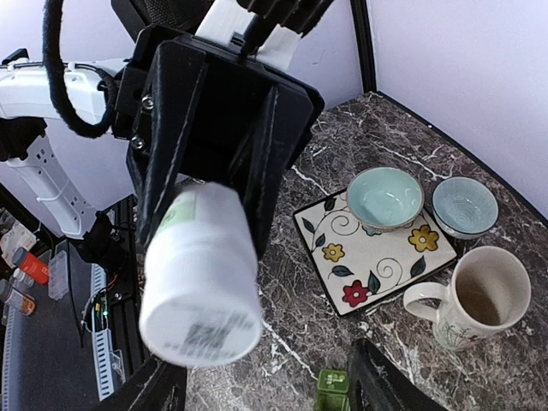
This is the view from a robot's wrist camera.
Query: Which side of the flowered tile located at [362, 265], right or left in the camera view, faces away from the white pill bottle located at [200, 320]?
Result: right
Query: Would a gripper entering from the right border of the photo reach the flowered tile located at [362, 265] sooner than one entering from the left border?
Result: yes
Query: Suppose a gap were cut just big enough for the white pill bottle located at [200, 320] to drop through. Could the teal bowl located at [385, 196] be dropped through it?
Result: no
Query: If claim one is that the white pill bottle located at [200, 320] is narrower than the teal bowl located at [385, 196] and claim two is that the white pill bottle located at [200, 320] is wider than the teal bowl located at [385, 196], which is mistaken, claim one or claim two?
Result: claim two
